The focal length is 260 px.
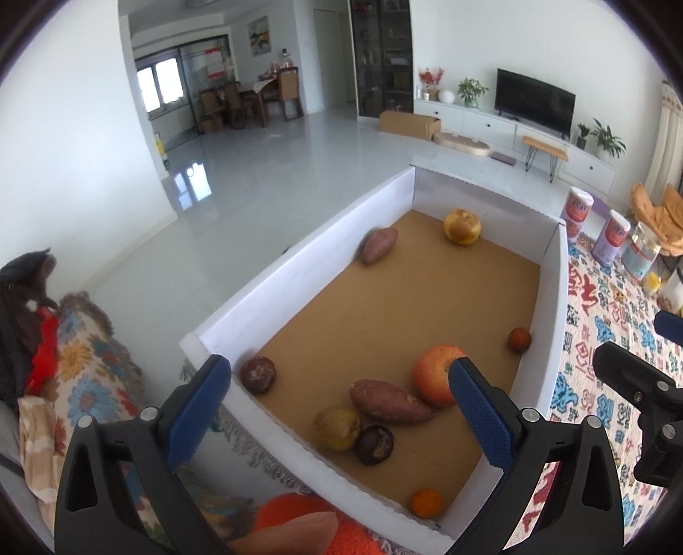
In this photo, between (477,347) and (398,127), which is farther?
(398,127)

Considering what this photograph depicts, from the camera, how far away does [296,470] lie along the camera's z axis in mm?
140

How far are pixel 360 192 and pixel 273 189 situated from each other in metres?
0.641

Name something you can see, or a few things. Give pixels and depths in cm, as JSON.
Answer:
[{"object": "red apple", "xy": [438, 374], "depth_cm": 22.9}, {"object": "sweet potato", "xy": [391, 401], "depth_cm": 22.8}, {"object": "white box", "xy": [299, 273], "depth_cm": 31.3}]

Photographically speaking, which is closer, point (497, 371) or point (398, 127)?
point (497, 371)

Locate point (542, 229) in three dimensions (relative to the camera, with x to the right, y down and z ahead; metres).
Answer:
(0.343, -0.090, 0.337)

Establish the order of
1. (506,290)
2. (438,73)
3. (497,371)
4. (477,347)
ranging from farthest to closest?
(438,73), (506,290), (477,347), (497,371)

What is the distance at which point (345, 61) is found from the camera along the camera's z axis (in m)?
3.239

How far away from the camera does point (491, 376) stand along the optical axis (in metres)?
0.262

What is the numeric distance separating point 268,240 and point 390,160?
131.8 cm

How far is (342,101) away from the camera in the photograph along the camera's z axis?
371.1cm

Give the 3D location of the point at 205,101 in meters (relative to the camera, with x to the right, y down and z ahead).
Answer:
(-2.404, -3.299, 3.512)

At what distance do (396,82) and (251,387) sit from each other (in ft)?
10.913

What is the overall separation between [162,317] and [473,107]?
3221mm

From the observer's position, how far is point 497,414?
6.3 cm

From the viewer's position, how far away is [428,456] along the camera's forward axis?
0.696 feet

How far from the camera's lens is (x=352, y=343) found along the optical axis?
31.6cm

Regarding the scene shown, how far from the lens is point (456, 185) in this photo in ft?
1.354
